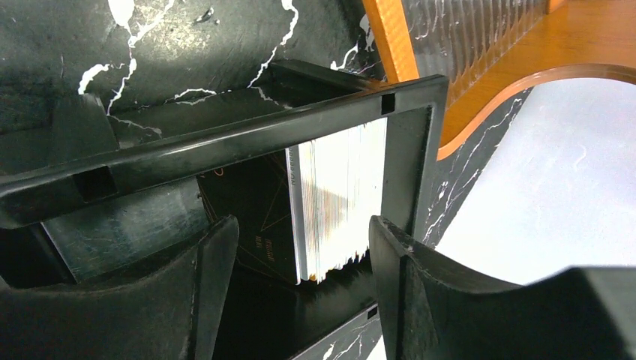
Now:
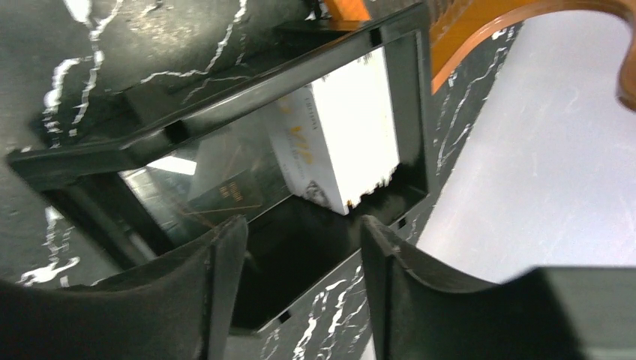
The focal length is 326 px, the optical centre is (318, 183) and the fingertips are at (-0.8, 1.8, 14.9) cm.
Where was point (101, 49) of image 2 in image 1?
[135, 58]
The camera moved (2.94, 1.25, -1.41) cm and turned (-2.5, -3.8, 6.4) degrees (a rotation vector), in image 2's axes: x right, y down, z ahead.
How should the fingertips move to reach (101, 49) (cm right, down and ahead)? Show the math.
In image 1: (135, 58)
Lens distortion: small
Without the rotation = (135, 58) rotated by (2.5, 3.8, -6.4) degrees = (147, 66)
Shift in x = 147 - 101 = 46 px
Pixels from centre = 147 - 318 = -171 px
Depth = (focal length * move right - pixels from centre * move ahead) / shift = (326 * 2.94 - (-171) * (-1.41)) / 46 = (958.44 - 241.11) / 46 = 717.33 / 46 = 15.6 cm
Right of the camera = (x - centre x) * depth / focal length = (101 - 318) * 15.6 / 326 = -10.4 cm
Down from the camera = (y - centre y) * depth / focal length = (49 - 183) * 15.6 / 326 = -6.4 cm
Offset = (right, down, depth) - fingertips = (-10.4, -6.4, 15.6) - (-0.8, 1.8, 14.9) = (-9.6, -8.2, 0.7) cm
Between the fingers? no
